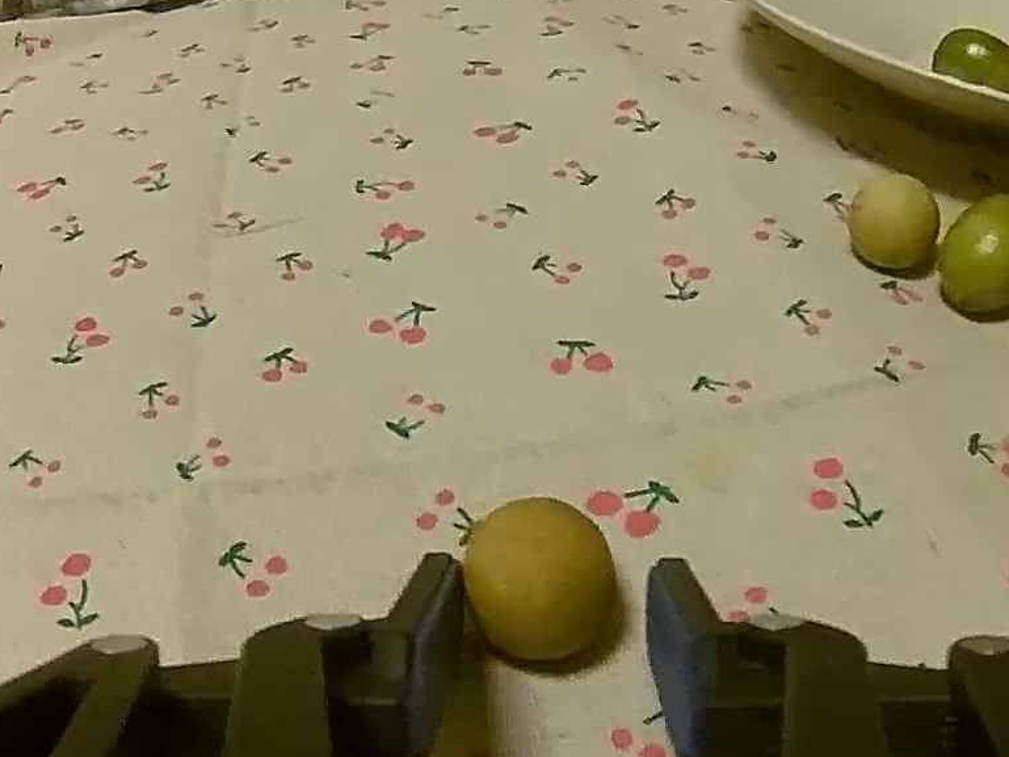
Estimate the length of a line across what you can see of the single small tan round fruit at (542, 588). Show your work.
True size ≈ 2.8 cm
Edge pixels: (524, 499), (558, 667)
Size in the image = sqrt((558 - 524)^2 + (667 - 499)^2) = 171 px
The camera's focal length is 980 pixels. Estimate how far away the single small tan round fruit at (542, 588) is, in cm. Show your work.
Depth = focal length * true size / size in the image = 980 * 2.8 / 171 = 16.0 cm
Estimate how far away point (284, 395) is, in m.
0.210
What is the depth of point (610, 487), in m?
0.191
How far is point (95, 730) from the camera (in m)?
0.075
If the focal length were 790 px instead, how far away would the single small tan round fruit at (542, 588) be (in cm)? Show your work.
Depth = focal length * true size / size in the image = 790 * 2.8 / 171 = 12.9 cm
